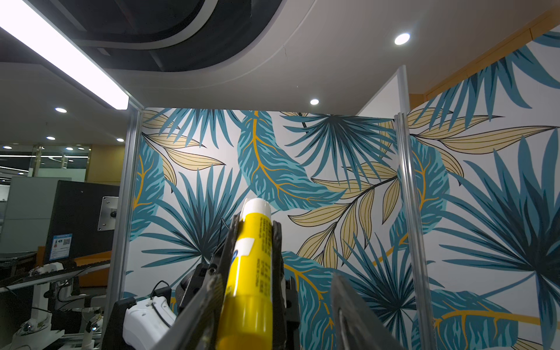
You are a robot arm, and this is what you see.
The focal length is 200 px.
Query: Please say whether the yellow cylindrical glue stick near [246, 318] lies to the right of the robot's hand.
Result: no
